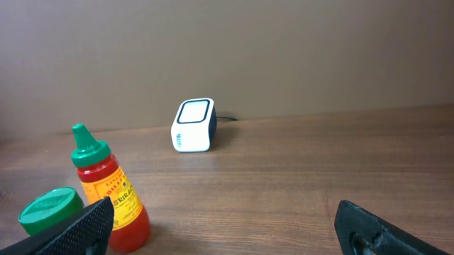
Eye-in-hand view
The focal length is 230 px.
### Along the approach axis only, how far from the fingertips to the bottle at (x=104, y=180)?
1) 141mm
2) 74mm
1

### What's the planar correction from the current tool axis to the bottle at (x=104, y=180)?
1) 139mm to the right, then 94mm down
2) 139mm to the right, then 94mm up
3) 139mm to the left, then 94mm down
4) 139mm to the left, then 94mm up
3

